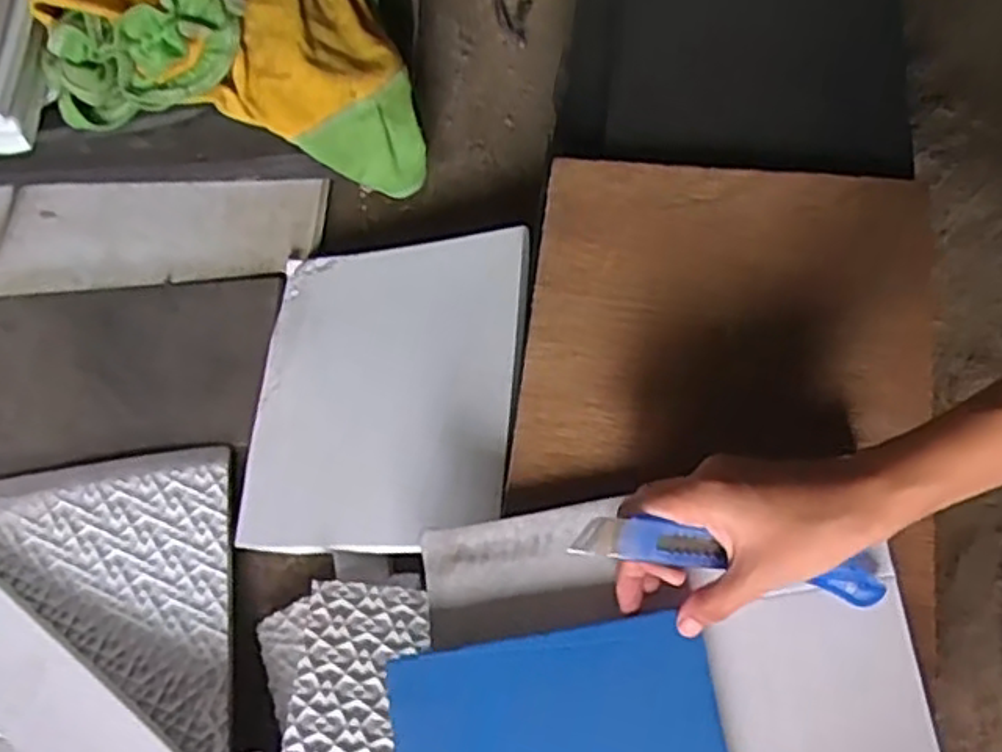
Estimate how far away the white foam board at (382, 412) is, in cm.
53.7
